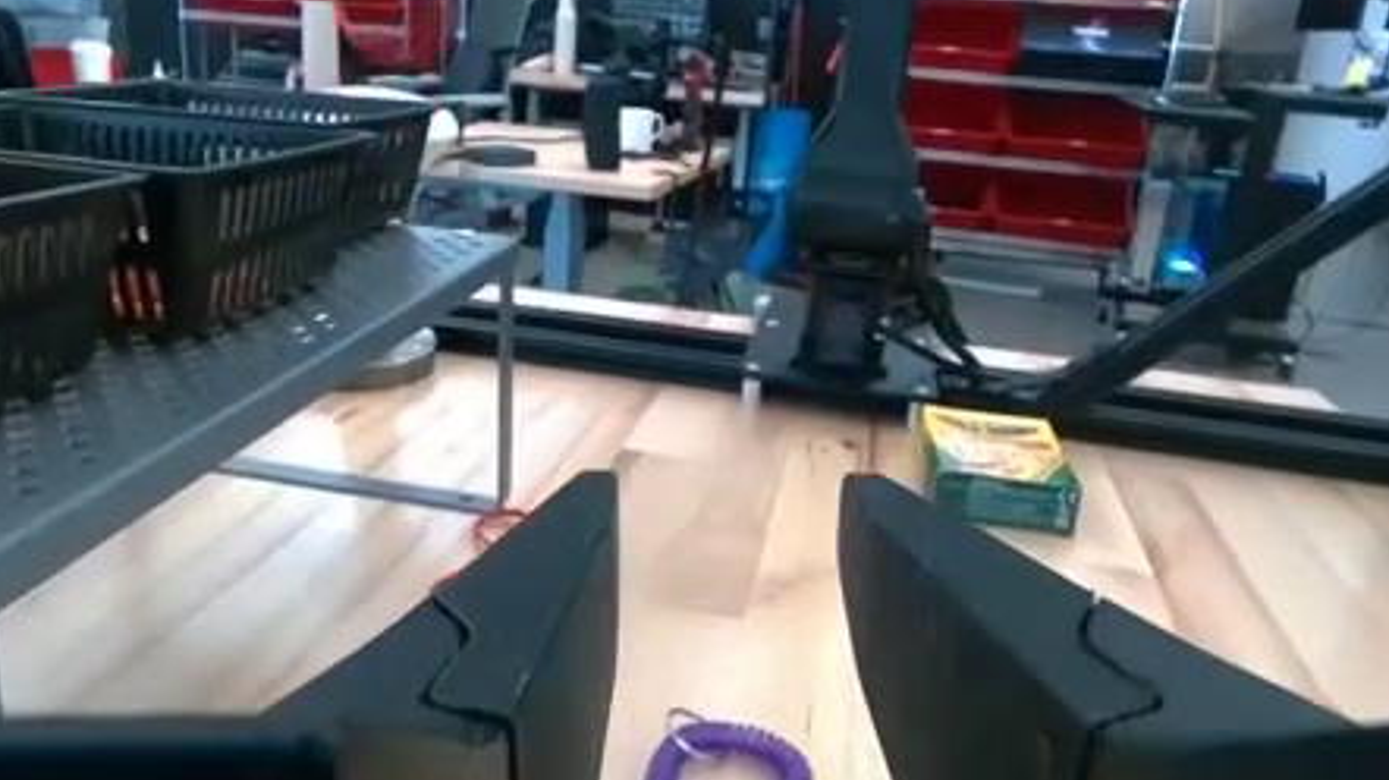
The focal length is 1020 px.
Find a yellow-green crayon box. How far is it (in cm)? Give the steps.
Location: (1000, 476)
Endpoints: (926, 461), (1076, 479)
Span in the image = √((1076 − 926)² + (479 − 461)²) = 151 px
Actual span ≈ 7.5 cm
Distance from the camera = focal length × actual span ÷ span in the image = 1020 × 7.5 ÷ 151 = 50.7 cm
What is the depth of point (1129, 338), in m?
0.63
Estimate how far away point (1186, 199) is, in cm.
353.8
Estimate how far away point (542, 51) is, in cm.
374.4
